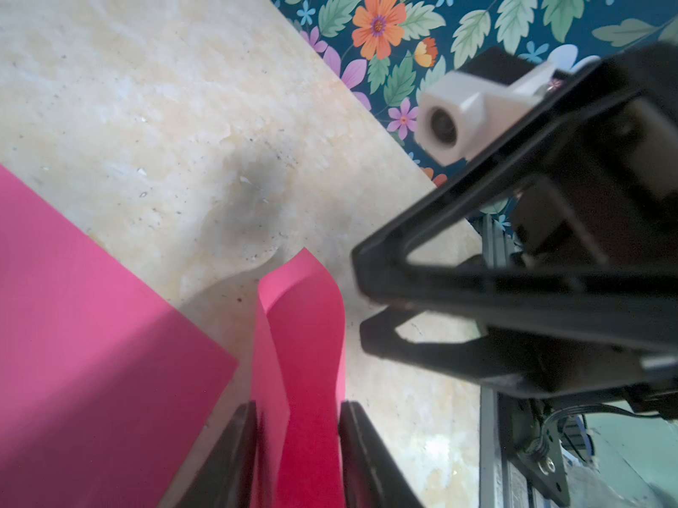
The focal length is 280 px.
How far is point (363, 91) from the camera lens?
0.555m

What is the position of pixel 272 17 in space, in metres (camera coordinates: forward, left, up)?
(0.408, 0.100, 0.326)

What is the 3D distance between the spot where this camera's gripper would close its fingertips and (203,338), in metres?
0.074

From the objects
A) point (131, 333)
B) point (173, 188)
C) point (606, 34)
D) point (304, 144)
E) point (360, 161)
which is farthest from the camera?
point (606, 34)

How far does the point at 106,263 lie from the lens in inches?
4.91

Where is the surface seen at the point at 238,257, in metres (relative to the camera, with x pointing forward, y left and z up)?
(0.176, 0.066, -0.002)

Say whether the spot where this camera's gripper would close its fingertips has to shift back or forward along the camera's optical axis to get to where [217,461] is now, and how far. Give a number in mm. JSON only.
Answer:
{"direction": "back", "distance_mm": 29}

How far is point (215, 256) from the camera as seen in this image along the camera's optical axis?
0.166 meters

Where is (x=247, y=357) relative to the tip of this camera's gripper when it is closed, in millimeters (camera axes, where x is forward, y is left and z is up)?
(56, 38, -2)

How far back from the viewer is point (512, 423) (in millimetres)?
262

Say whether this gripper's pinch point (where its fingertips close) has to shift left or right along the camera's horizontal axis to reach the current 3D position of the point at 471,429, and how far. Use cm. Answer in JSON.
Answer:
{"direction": "right", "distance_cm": 11.8}

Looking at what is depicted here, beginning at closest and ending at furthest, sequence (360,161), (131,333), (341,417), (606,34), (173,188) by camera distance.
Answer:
(341,417)
(131,333)
(173,188)
(360,161)
(606,34)

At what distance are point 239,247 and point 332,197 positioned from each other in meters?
0.125

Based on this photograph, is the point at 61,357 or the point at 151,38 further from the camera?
the point at 151,38

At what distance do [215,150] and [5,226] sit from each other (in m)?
0.130

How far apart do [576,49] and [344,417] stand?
582 mm

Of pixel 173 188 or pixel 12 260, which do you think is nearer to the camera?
pixel 12 260

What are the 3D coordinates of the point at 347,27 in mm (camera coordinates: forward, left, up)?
(510, -11, 376)

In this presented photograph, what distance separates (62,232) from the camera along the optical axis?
4.65 inches

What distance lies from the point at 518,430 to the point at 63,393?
315mm

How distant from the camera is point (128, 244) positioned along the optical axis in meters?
0.135

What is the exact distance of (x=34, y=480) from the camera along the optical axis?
8.2 centimetres

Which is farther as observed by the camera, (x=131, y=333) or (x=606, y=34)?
(x=606, y=34)

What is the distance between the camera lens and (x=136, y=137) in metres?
0.168

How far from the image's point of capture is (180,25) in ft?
0.838

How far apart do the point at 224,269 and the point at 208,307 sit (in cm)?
2.6

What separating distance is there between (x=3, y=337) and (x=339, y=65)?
1.951ft
